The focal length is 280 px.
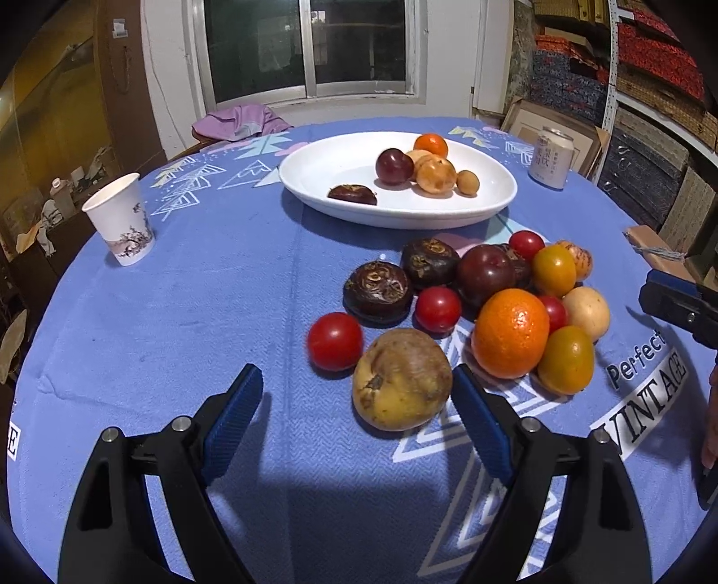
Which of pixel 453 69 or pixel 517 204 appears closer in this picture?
pixel 517 204

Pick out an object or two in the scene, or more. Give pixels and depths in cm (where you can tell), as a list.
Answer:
- brown-yellow pear [401,379]: 9.9 cm
- paper cup [121,220]
- white oval plate [314,179]: 29.1 cm

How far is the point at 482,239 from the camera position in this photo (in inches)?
8.74

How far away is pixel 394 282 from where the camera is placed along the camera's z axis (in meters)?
0.159

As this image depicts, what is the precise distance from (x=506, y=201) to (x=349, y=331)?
17.8 centimetres

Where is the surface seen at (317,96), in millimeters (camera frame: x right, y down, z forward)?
(-193, -1032, 1147)

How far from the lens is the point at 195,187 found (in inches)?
13.60

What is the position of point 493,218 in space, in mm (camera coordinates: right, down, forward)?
(141, -79, 248)

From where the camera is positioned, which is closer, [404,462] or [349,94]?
[404,462]

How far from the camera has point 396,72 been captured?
3.667ft

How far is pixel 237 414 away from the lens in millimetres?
85

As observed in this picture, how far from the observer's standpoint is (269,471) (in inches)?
4.21

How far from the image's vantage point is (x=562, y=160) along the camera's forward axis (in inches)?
11.03

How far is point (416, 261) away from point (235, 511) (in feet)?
0.578

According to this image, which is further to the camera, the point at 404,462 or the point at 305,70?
the point at 305,70

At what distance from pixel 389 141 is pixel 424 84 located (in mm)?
1198

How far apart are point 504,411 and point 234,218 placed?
28.5 centimetres

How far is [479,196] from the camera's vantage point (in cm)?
26.4
